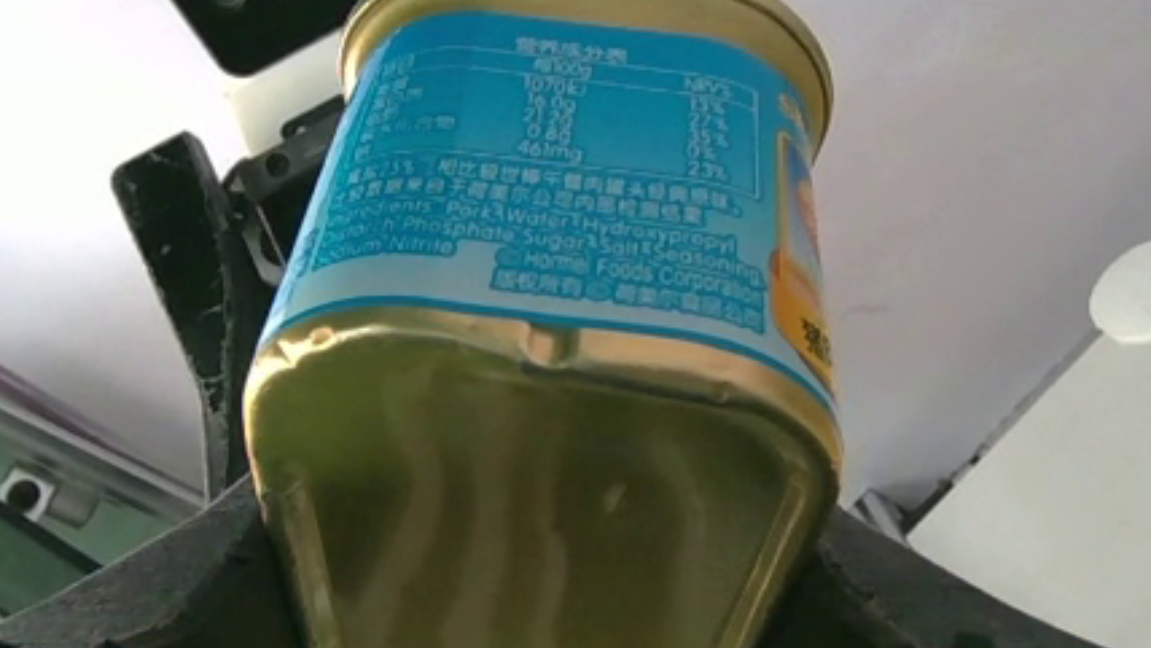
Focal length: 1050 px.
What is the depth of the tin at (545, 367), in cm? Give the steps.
Real span ≈ 4.6 cm
Opposite edges: (258, 353), (833, 382)
Span in the image = √((833 − 258)² + (382 − 353)²) = 576 px
Depth = focal length × real span / span in the image = 1050 × 4.6 / 576 = 8.4 cm
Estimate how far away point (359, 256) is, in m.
0.09
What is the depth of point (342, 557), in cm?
9.9
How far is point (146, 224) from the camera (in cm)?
22.7
